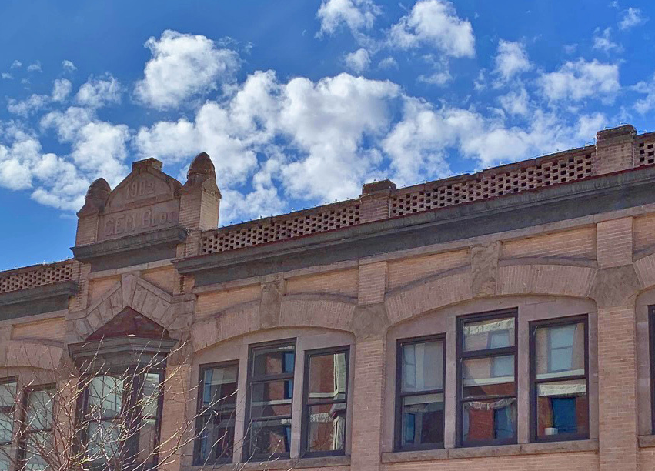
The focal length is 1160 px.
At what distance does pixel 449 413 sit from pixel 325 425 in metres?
3.13

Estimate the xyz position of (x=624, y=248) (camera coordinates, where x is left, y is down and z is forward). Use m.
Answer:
(-5.27, 0.22, 20.29)

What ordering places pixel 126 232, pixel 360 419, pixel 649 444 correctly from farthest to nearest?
1. pixel 126 232
2. pixel 360 419
3. pixel 649 444

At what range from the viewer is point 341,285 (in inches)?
953

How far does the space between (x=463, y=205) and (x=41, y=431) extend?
11.2 m

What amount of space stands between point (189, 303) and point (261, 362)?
98.8 inches

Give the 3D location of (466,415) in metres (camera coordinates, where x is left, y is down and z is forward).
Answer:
(-2.63, 3.41, 21.59)

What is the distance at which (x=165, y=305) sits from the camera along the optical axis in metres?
26.8

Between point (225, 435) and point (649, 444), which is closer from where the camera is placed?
point (649, 444)

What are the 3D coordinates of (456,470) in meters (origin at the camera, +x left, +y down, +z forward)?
(-2.39, 4.35, 21.05)

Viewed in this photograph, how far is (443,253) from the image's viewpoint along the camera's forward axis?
22.8m

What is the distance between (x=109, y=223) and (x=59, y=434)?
248 inches

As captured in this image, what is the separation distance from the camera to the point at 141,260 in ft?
91.0

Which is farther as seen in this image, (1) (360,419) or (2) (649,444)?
(1) (360,419)

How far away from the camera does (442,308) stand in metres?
22.4

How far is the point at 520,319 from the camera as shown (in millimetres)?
21357

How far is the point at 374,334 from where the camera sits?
23025 mm

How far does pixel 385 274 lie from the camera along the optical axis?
2346 centimetres

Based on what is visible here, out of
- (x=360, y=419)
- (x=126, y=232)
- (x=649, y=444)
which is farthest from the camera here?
(x=126, y=232)

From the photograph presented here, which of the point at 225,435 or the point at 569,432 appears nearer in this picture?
the point at 569,432

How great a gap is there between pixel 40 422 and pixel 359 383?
30.4ft

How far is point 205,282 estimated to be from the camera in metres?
26.3

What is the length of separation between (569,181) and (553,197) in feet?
1.44
